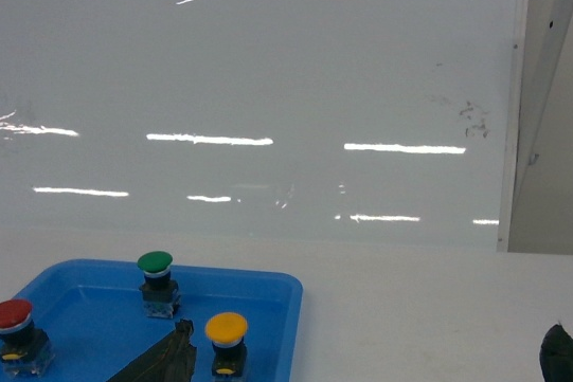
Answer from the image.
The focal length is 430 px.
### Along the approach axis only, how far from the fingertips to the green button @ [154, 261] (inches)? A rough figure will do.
About 13 inches

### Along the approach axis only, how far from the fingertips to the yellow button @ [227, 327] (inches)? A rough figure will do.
About 9 inches

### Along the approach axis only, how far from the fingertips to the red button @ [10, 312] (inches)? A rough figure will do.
About 9 inches

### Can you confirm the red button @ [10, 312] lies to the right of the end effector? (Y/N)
N

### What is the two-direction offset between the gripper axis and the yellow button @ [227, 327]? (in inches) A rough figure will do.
Left 4 inches, down 7 inches

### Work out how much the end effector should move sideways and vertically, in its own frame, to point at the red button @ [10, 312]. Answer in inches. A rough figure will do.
Left 12 inches, down 7 inches

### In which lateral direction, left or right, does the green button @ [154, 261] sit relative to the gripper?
Left

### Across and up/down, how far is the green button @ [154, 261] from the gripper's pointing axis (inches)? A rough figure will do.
Left 8 inches, down 7 inches

